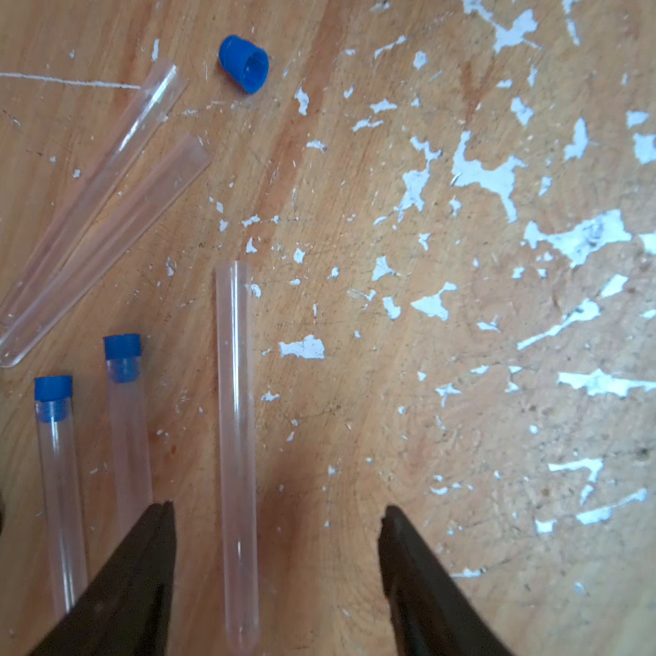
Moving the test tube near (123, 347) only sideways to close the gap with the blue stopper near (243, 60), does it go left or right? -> Right
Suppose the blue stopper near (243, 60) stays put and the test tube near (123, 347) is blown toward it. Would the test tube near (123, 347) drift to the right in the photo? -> Yes
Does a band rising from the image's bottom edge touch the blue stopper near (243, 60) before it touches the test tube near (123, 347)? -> No
